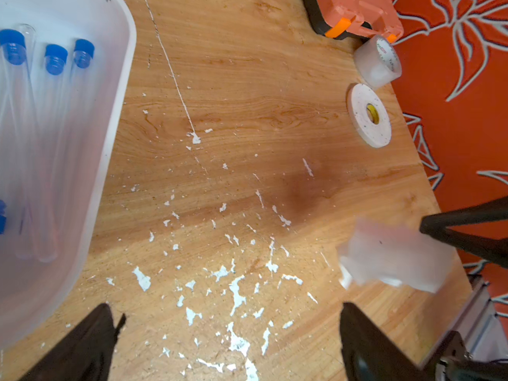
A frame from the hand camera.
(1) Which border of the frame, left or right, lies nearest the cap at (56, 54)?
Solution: left
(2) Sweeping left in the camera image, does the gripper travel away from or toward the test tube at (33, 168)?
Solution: toward
